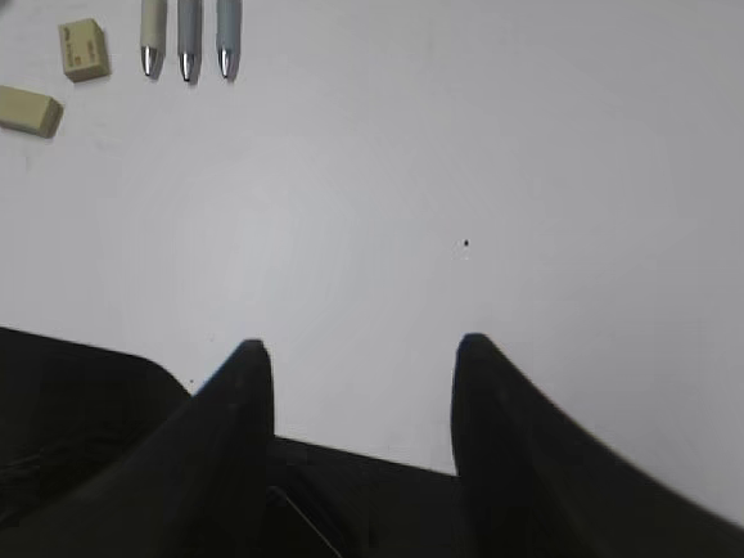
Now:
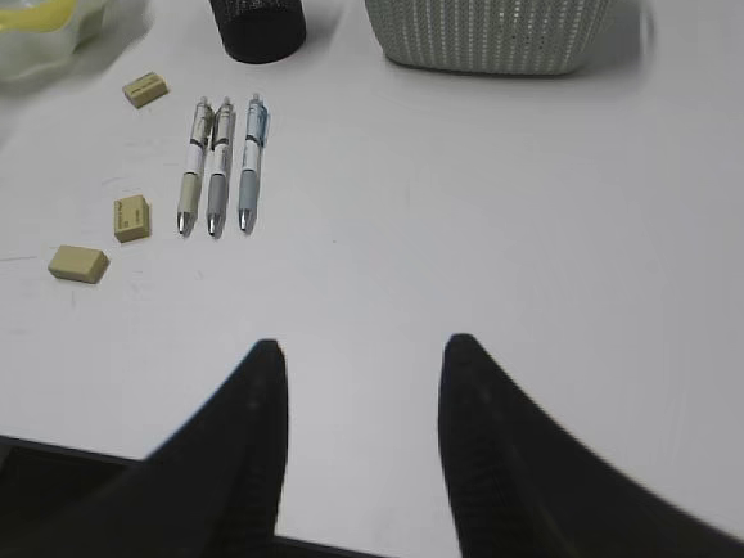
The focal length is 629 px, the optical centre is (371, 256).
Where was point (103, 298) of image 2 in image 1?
[60, 156]
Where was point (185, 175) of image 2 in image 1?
out of view
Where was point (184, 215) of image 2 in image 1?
[150, 51]
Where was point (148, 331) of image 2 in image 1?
[120, 202]
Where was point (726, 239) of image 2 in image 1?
out of view
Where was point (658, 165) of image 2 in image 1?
[729, 19]
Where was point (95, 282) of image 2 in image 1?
[49, 136]
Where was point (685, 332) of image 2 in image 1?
[725, 238]
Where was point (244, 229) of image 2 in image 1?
[226, 76]
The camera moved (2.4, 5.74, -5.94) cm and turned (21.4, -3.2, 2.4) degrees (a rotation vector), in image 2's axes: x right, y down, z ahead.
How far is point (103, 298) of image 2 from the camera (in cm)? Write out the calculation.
Same point in image 1: (60, 156)
Lens distortion: small
Without the rotation = (60, 156) rotated by (-21.4, 3.2, -2.4) degrees = (100, 406)
Parallax in y = 406 - 298 = 108 px
Pixels from centre = 406 - 256 = 150 px
Depth = (focal length · move down - pixels from centre · move ahead) / parallax = (629 · 5.74 - 150 · (-5.94)) / 108 = (3610.46 - (-891)) / 108 = 4501.46 / 108 = 41.7 cm
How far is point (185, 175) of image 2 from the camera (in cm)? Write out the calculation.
Same point in image 1: out of view, so can't triangulate
Estimated depth ≈ 46.3 cm
